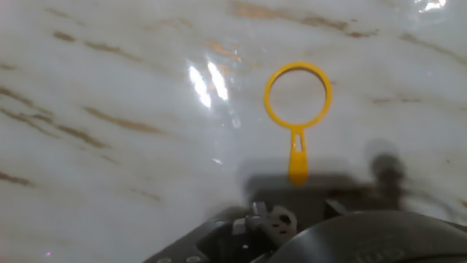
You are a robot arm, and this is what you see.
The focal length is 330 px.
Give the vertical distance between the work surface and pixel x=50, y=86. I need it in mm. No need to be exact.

0

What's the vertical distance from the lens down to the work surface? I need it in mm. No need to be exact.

296

